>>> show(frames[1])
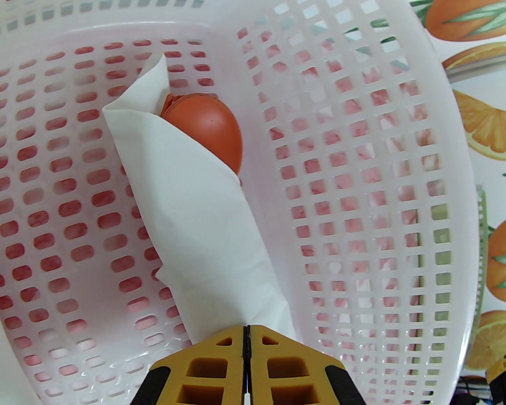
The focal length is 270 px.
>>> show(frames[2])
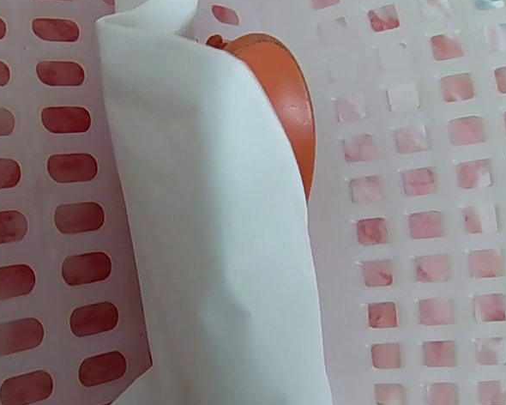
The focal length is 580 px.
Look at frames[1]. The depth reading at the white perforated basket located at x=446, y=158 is 0.082 meters.
